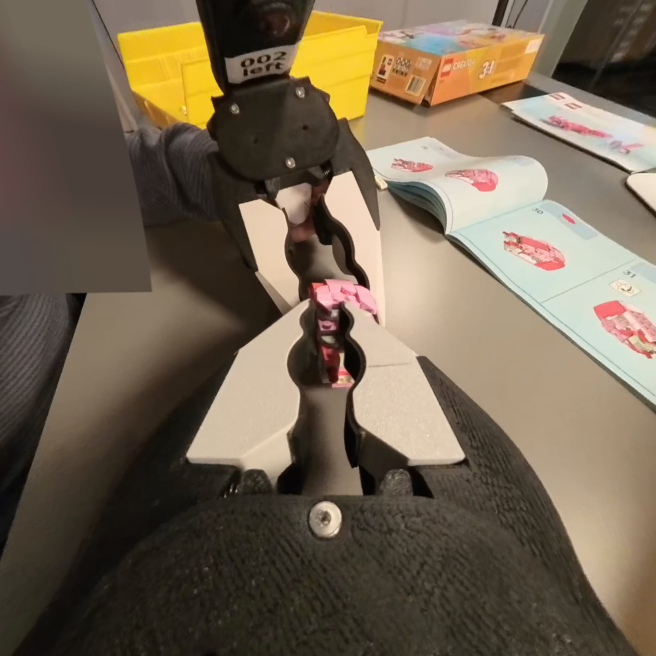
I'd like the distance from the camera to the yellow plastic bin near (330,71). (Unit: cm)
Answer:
36.0 cm, roughly.
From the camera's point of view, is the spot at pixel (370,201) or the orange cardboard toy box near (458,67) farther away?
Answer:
My answer is the orange cardboard toy box near (458,67).
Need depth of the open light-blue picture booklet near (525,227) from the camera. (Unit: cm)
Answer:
26.1 cm or so.
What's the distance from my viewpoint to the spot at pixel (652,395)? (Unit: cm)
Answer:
Close to 16.7 cm.
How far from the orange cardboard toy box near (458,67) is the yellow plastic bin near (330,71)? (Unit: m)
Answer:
Just about 0.224 m.
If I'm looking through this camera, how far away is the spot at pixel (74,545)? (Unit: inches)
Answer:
The spot at pixel (74,545) sits about 5.2 in away.
